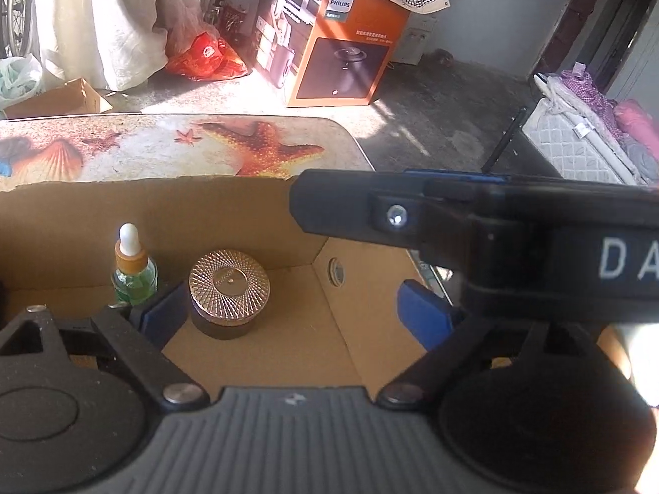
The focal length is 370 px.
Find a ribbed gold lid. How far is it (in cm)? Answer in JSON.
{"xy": [230, 288], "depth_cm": 25.4}
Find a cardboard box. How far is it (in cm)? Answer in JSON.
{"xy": [324, 36], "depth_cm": 122.7}
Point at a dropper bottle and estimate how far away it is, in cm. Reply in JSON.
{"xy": [136, 270], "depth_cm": 21.8}
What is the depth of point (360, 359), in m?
0.279
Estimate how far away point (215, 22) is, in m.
1.604
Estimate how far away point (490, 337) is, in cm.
7.7
